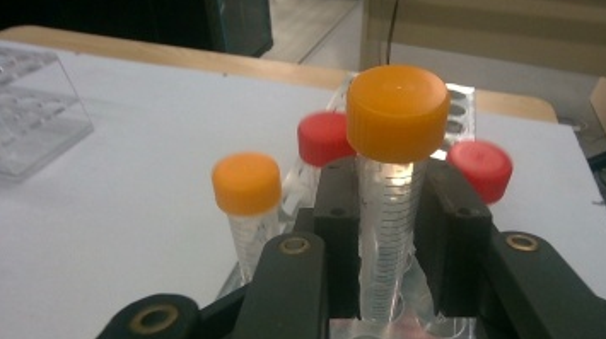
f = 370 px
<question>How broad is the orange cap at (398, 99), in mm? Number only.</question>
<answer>18</answer>
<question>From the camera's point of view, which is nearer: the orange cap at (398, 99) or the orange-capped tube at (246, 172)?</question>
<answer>orange cap</answer>
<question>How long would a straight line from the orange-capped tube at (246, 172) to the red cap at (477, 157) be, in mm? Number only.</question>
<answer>72</answer>
